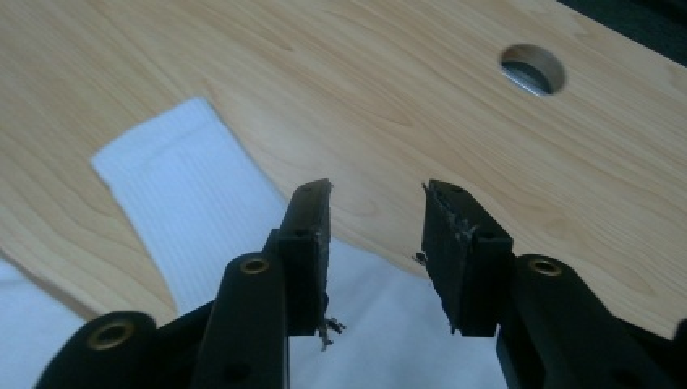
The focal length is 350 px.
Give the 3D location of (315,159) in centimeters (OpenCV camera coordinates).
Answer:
(-1.6, -2.0, 20.8)

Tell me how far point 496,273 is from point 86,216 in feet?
0.652

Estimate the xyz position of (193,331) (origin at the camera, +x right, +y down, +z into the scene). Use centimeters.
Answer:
(-2.7, 2.5, 6.3)

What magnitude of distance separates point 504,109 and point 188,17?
0.229 metres

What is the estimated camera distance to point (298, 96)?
227 millimetres

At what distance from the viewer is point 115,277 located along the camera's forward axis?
0.562 feet

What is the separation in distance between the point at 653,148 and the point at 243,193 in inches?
10.52

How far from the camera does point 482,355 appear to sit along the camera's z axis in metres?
0.171

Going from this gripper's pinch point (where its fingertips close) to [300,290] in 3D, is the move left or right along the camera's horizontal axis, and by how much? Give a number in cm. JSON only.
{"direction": "left", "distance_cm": 1.8}

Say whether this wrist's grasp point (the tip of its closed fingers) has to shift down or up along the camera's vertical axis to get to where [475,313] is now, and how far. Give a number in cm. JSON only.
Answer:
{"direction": "down", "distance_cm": 1.9}

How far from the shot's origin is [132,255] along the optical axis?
0.579 feet

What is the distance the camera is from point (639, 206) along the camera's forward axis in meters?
0.214

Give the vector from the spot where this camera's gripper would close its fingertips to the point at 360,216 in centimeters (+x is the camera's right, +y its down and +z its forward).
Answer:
(0.1, 0.6, 8.4)

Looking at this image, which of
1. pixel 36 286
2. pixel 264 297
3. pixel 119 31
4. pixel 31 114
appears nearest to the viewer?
pixel 264 297

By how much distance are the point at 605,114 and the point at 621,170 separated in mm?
45

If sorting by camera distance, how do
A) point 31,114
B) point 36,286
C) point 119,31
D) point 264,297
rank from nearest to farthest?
point 264,297, point 36,286, point 31,114, point 119,31

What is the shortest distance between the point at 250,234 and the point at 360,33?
0.166 metres

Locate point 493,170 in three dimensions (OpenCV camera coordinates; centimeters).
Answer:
(9.2, -1.4, 21.6)

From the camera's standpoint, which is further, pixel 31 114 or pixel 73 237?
pixel 31 114

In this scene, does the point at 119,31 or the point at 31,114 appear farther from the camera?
the point at 119,31

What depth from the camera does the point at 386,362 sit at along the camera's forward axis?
0.167 meters

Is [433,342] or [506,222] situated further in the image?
[506,222]

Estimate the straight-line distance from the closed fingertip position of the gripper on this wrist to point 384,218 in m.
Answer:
0.086

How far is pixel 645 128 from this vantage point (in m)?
0.240

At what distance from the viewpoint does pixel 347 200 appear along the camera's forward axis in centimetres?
20.0

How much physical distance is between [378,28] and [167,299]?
223 mm

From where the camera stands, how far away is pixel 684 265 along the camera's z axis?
20.1 cm
